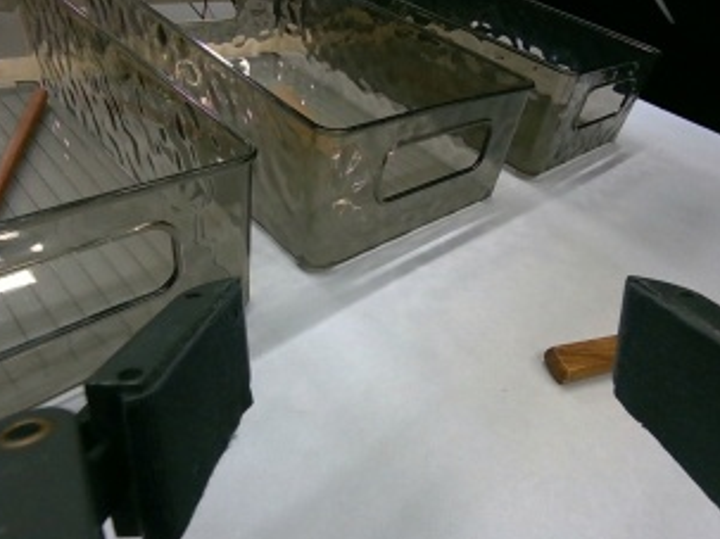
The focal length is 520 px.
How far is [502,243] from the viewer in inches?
11.65

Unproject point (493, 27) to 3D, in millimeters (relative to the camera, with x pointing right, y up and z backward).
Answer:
(129, 234, -489)

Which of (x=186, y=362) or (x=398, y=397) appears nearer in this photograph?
(x=186, y=362)

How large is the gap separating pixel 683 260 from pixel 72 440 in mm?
345

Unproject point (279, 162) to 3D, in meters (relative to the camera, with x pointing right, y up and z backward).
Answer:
(-0.036, 0.048, -0.233)

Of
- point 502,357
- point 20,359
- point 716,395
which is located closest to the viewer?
point 716,395

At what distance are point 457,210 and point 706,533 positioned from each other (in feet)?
0.646

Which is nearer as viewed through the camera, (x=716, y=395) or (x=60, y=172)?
(x=716, y=395)

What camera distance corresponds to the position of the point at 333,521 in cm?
16.5

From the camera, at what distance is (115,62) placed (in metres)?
0.246

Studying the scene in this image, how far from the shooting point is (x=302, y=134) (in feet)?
0.688

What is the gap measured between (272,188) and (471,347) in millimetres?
119

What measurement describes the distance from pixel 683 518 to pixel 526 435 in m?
0.062

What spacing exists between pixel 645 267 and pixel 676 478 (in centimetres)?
14.4

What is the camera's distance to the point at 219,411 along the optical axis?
0.087m

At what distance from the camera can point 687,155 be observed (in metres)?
0.439

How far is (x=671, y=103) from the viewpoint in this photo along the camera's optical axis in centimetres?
59.0

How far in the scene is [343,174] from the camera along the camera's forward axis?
22.1 cm

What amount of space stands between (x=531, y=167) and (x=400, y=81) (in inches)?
4.33

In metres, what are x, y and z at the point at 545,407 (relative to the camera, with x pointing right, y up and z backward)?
(0.078, -0.058, -0.211)

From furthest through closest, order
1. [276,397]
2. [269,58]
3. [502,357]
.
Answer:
1. [269,58]
2. [502,357]
3. [276,397]

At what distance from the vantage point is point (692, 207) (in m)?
0.367

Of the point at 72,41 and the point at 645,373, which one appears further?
the point at 72,41
